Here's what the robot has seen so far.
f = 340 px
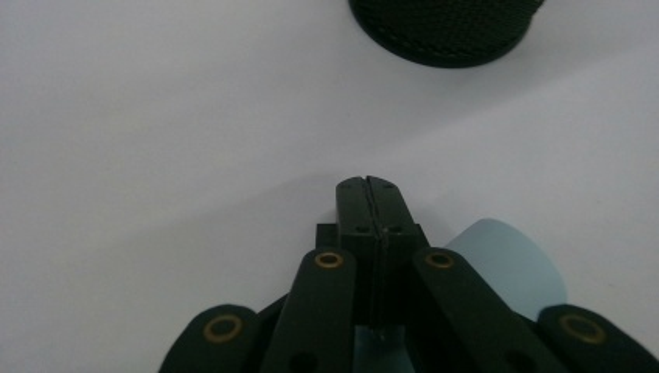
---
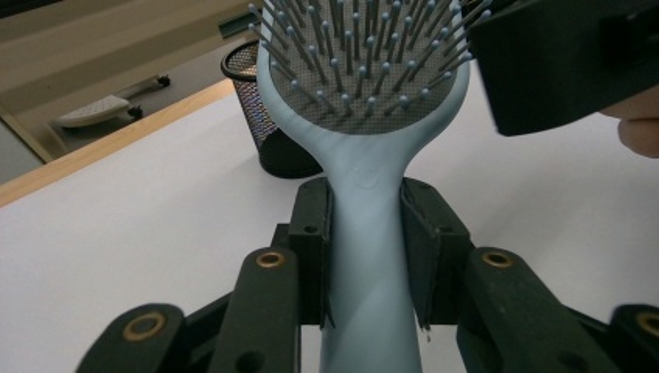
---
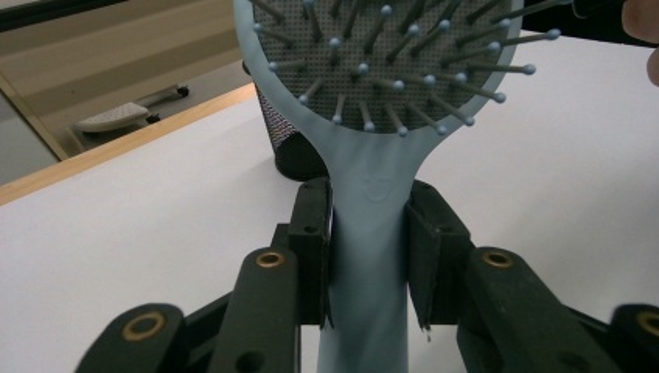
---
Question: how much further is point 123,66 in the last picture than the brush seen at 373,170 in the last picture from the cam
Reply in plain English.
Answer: It's 1134 millimetres deeper.

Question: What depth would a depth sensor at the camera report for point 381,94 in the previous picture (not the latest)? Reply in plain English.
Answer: 93 millimetres from the camera.

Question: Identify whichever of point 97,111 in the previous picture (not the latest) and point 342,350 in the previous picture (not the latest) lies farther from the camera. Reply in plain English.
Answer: Point 97,111 in the previous picture (not the latest), I'd say.

